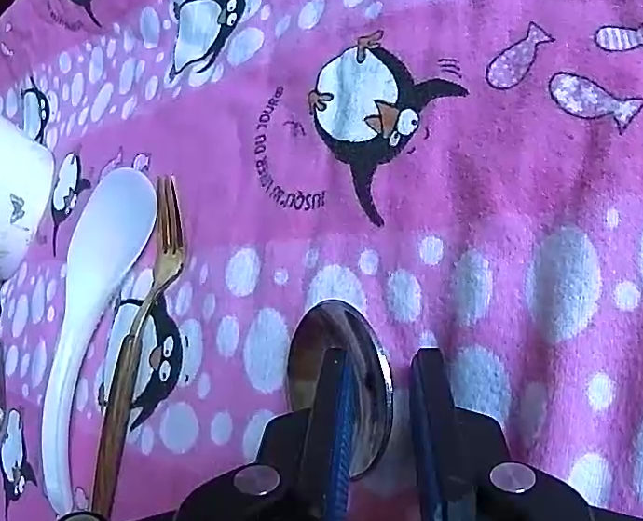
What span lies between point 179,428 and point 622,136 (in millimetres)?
145

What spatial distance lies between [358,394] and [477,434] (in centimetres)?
3.4

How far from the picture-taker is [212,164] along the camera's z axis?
20.1 centimetres

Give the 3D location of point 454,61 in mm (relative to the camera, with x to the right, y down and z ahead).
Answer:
(35, -53, 144)

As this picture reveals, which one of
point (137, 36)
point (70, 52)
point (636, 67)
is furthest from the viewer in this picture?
point (70, 52)

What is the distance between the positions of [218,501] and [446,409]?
43 millimetres

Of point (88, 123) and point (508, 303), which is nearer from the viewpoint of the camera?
point (508, 303)

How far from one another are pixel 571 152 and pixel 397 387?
64 millimetres

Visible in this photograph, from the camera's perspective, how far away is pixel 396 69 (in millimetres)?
156

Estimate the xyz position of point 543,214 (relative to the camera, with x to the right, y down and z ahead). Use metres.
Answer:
(0.046, -0.009, 0.114)

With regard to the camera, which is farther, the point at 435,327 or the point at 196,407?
the point at 196,407

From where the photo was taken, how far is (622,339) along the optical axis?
0.094m

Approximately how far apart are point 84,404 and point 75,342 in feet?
0.080

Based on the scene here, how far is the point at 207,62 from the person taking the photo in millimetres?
229

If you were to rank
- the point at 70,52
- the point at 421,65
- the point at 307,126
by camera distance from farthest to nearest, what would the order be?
the point at 70,52
the point at 307,126
the point at 421,65

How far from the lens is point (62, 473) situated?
0.200 m

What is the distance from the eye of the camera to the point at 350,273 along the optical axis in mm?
144

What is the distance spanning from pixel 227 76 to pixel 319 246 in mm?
98

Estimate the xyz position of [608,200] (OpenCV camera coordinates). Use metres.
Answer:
(0.057, -0.012, 0.105)

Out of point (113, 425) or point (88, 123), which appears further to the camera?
point (88, 123)

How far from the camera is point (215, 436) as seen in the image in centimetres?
15.6

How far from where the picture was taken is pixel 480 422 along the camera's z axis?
9.5cm

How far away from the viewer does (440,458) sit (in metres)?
0.085
